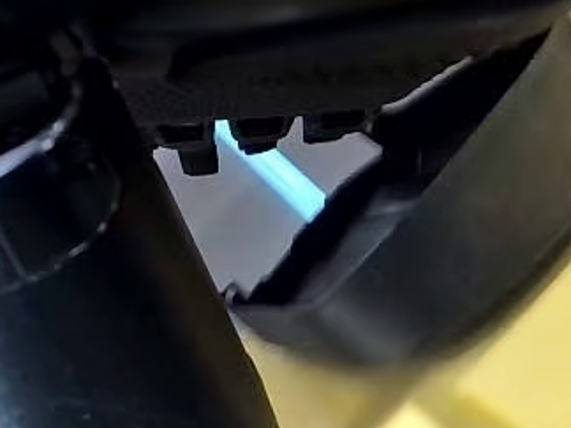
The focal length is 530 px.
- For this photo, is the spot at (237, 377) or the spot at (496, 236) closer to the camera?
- The spot at (237, 377)
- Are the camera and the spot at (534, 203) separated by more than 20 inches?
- No
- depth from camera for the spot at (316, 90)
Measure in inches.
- 2.9 inches
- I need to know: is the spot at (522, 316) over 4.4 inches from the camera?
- Yes
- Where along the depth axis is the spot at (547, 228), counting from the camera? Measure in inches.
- 6.5 inches
